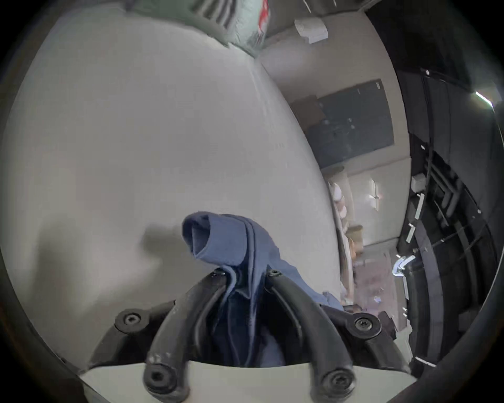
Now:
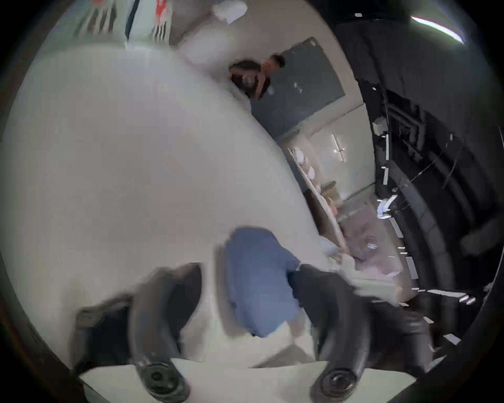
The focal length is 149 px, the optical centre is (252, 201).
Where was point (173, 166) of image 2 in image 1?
[285, 226]
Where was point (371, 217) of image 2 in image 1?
[385, 271]
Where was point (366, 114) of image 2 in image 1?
[409, 168]
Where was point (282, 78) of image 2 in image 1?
[339, 111]
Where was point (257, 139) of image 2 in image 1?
[315, 182]
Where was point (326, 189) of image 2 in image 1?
[351, 231]
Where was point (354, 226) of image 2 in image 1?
[367, 274]
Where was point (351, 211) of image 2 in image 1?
[368, 259]
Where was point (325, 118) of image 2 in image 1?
[370, 163]
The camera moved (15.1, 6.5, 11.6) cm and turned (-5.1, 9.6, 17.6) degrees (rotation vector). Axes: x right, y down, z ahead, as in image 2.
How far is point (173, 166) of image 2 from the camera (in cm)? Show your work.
Match in image 1: (285, 226)
Lens distortion: too large to triangulate
Estimated depth ≈ 20.8 cm
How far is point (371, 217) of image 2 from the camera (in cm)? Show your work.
Match in image 1: (385, 271)
Lens distortion: too large to triangulate
Estimated depth ≈ 542.1 cm
